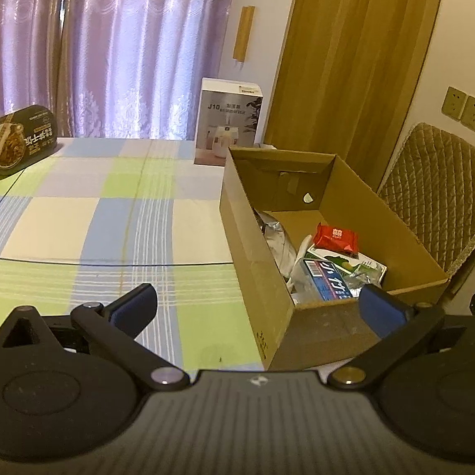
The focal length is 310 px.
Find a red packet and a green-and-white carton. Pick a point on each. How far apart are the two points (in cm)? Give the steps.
Red packet: at (336, 238), depth ≈ 43.8 cm
Green-and-white carton: at (348, 265), depth ≈ 42.1 cm
Offset across the image ≈ 4.0 cm
Depth offset = 43.8 − 42.1 = 1.7 cm
Total distance = √(offset across the image² + depth offset²) = √(4.0² + 1.7²) = 4.3 cm
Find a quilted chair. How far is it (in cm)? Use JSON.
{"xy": [448, 192], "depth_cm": 74.9}
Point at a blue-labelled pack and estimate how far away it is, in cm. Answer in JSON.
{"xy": [327, 285], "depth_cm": 33.9}
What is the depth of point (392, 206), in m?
0.95
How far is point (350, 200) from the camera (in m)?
0.53
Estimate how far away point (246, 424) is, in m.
0.05
